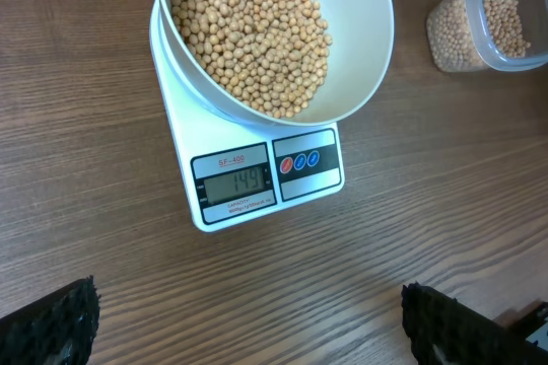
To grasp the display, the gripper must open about 2.1 centimetres.
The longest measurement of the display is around 5.0 centimetres.
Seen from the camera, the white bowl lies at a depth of 25.6 centimetres.
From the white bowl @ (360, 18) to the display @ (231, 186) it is 16.6 centimetres.
